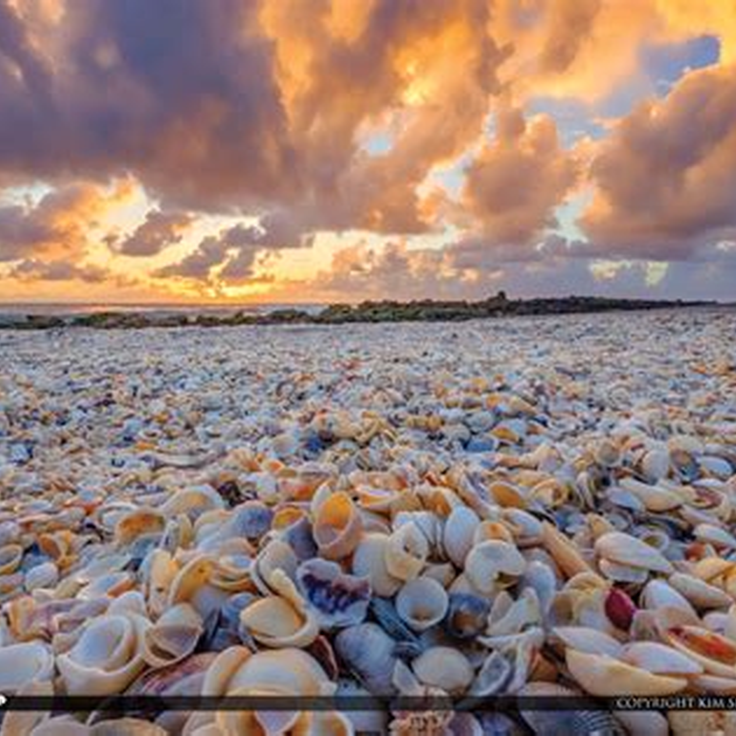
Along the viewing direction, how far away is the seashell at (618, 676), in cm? 24.7 cm
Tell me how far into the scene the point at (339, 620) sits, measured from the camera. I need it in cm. 28.5 cm
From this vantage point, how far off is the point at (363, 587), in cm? 29.8 cm
